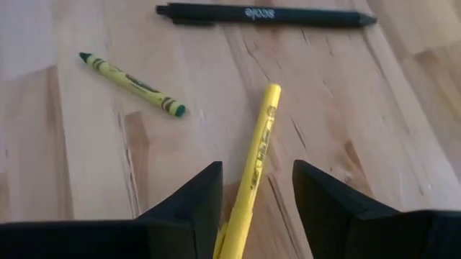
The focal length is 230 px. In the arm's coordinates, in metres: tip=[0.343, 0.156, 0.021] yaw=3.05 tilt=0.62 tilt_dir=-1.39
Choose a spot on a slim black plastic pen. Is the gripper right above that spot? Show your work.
Slim black plastic pen: at (266, 15)
Where the gripper would land: (260, 173)
Gap right in the image ≈ 0.007 m
Gap up in the image ≈ 0.099 m
Image right, in the arm's axes = (cos(yaw), sin(yaw)) = (cos(3.05), sin(3.05)) = (-0.996, 0.091)
Image up, in the arm's axes = (-sin(yaw), cos(yaw)) = (-0.091, -0.996)
Move = gap right * image right + gap up * image up = 0.007 * (-0.996, 0.091) + 0.099 * (-0.091, -0.996) = (-0.016, -0.098) m
New position = tip + move = (0.343, 0.156) + (-0.016, -0.098) = (0.327, 0.058) m
Distance to move = sqrt((-0.016)^2 + (-0.098)^2) = 0.099 m
Lined up (within 0.02 m)? 0.099 >= 0.02, so no
